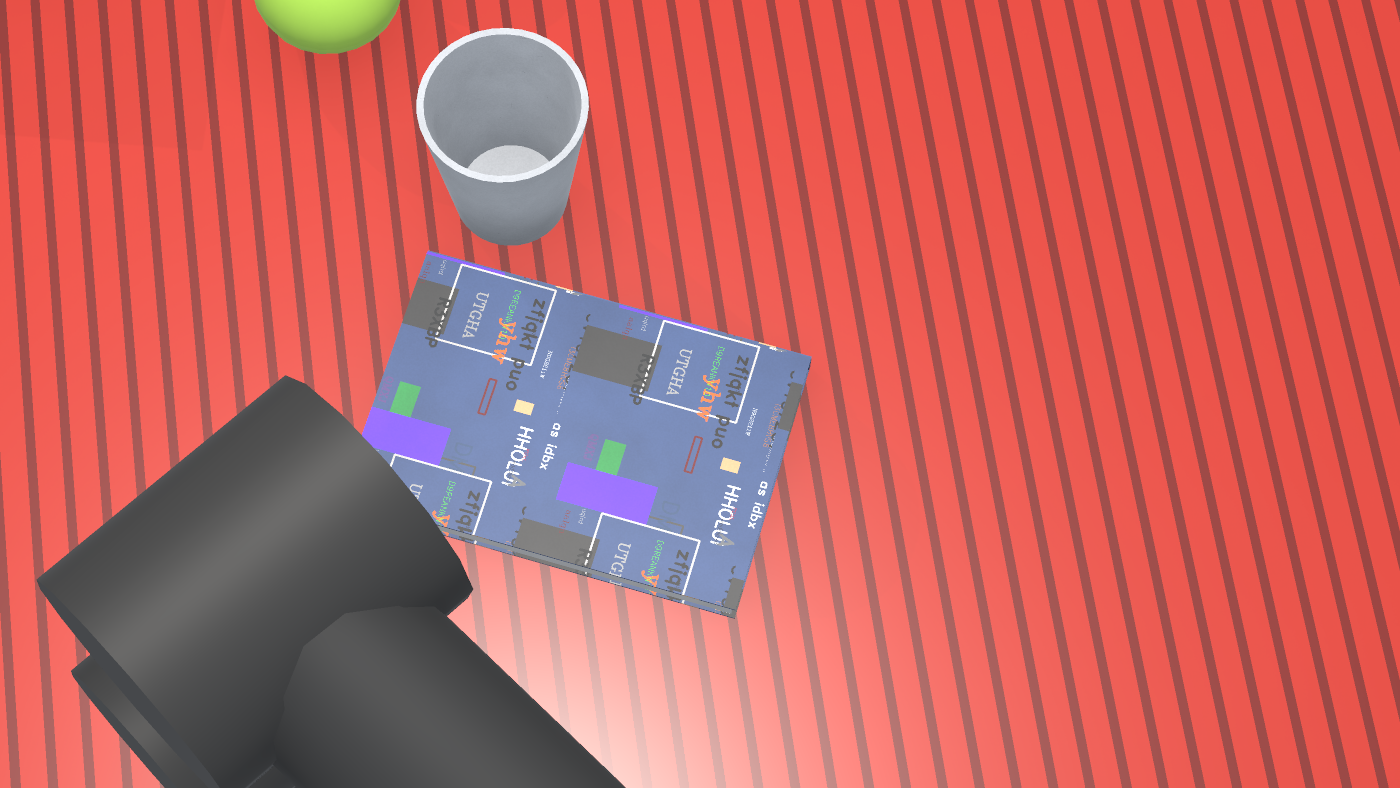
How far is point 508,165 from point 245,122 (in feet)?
0.397

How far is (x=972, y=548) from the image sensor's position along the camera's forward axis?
1248 mm

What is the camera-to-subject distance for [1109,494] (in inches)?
49.54

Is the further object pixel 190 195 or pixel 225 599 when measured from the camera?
pixel 190 195

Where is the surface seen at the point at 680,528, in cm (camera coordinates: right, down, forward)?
(-0.8, 5.7, 123.5)

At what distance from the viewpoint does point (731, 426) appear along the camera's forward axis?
125.2 centimetres

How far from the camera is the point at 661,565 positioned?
1.229 metres

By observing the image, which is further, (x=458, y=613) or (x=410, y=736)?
(x=458, y=613)

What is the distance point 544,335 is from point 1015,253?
0.214 m

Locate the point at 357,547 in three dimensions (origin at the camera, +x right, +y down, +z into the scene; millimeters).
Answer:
(-91, 41, 780)

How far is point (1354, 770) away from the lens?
1216 mm

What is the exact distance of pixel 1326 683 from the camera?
1230 millimetres

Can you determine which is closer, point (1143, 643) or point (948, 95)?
point (1143, 643)

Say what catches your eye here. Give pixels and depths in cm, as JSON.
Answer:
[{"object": "cup", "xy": [505, 130], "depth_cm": 129.8}]

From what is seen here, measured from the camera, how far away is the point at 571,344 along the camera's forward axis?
4.148 ft

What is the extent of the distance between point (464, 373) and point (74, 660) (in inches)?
8.02

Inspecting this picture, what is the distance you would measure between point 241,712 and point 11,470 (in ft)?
1.681

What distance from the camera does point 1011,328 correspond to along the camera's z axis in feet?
4.217
